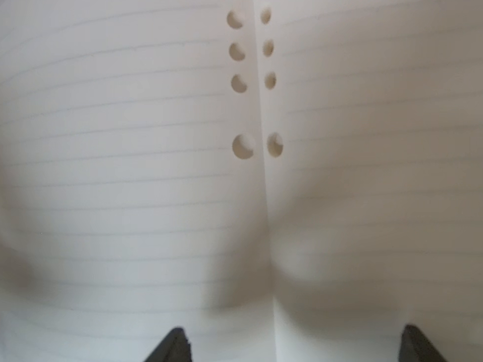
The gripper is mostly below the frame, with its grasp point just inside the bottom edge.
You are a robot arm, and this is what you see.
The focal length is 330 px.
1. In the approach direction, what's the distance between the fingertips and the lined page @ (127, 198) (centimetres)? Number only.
4.7
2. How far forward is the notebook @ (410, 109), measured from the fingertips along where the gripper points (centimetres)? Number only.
3.2
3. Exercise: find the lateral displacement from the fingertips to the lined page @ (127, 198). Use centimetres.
6.2 to the left
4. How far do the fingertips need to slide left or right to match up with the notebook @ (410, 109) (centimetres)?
3.7 to the right
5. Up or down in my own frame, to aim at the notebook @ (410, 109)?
up
